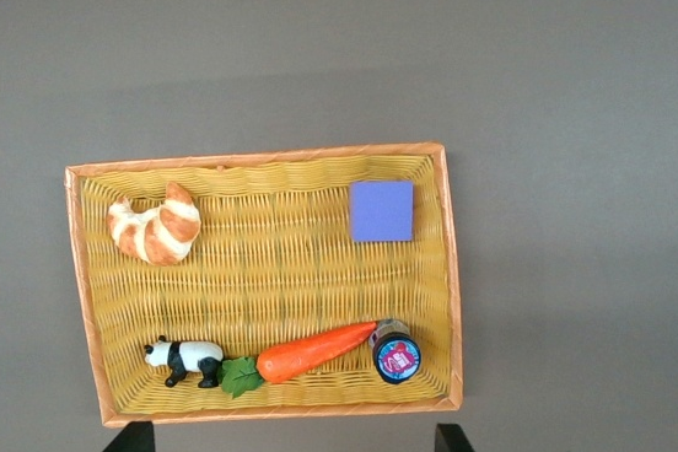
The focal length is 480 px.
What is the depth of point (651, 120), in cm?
53.7
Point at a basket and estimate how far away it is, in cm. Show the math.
Location: (275, 272)
Edge pixels: (80, 298), (457, 274)
Apparent size = √((457 - 80)² + (298 - 274)²) = 378 px
Real size ≈ 39.6 cm
Distance from the camera = focal length · real size / apparent size = 480 · 39.6 / 378 = 50.3 cm
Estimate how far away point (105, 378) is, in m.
0.52
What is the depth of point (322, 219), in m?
0.55
